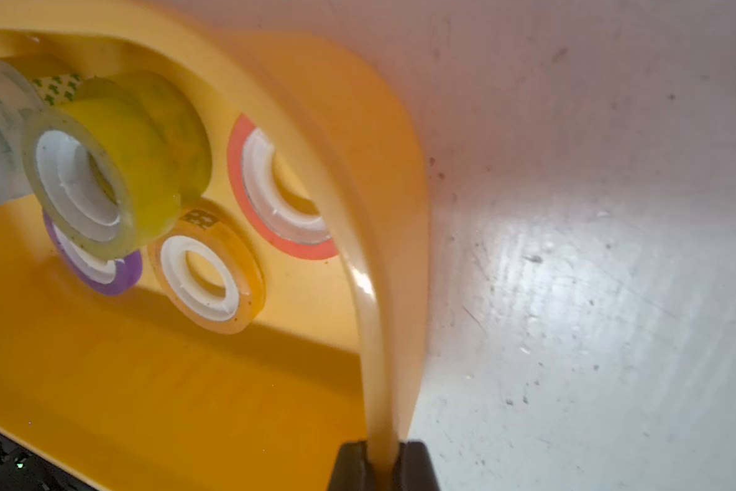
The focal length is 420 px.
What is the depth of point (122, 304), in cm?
22.8
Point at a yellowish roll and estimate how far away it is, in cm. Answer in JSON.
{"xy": [202, 241], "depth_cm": 16.9}
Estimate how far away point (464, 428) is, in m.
0.168
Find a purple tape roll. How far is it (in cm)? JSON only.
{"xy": [110, 277], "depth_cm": 21.5}
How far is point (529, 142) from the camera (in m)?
0.113
